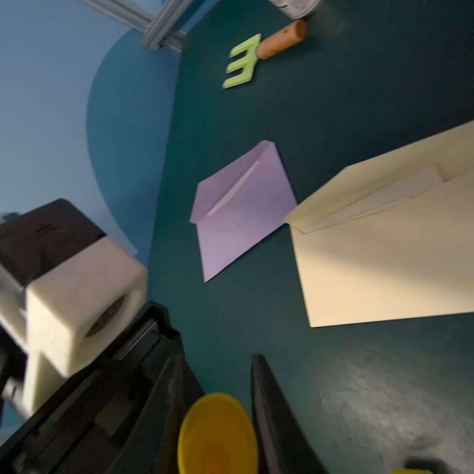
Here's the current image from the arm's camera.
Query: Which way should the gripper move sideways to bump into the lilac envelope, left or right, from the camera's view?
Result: Right.
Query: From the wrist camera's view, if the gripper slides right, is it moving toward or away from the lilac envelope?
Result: Toward.
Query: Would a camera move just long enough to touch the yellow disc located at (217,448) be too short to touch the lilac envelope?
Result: Yes.
